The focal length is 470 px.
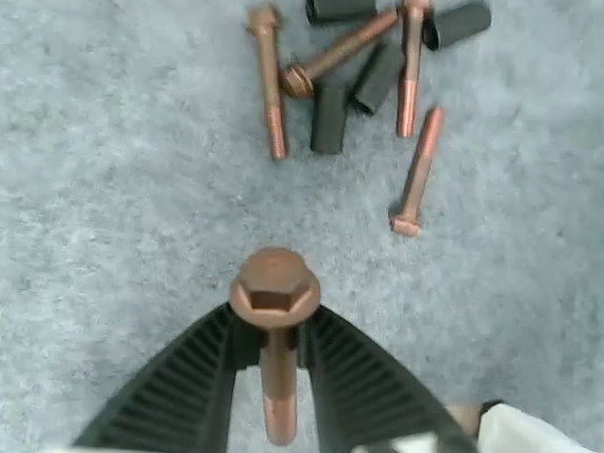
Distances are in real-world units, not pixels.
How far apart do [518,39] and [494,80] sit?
2.9 cm

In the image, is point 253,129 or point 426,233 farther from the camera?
point 426,233

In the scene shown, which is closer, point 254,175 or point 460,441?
point 460,441

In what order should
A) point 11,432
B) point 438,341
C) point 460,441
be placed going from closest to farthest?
1. point 460,441
2. point 11,432
3. point 438,341

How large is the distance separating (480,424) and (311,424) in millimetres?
112

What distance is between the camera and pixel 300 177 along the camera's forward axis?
268mm

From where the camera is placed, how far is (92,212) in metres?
0.246

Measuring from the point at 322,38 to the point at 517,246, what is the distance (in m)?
0.177

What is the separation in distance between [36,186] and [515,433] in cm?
28.8

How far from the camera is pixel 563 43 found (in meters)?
0.293

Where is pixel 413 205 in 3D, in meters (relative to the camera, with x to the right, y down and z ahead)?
(0.064, -0.012, 0.272)

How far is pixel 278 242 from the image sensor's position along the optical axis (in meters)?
0.269

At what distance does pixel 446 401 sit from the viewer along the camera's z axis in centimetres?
30.4

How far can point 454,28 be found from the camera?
0.262m

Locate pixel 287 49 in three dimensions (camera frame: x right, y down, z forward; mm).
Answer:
(-8, -96, 258)

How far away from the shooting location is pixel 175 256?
0.844 ft

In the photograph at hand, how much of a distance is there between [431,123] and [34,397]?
262mm

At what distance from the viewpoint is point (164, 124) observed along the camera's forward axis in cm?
24.9

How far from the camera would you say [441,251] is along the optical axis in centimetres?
29.2

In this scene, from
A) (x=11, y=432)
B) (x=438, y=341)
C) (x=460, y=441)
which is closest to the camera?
(x=460, y=441)

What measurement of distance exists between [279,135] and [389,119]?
68 millimetres

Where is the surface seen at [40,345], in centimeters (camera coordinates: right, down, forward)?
(-13.6, 6.2, 24.6)

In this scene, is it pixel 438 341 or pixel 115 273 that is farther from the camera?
pixel 438 341
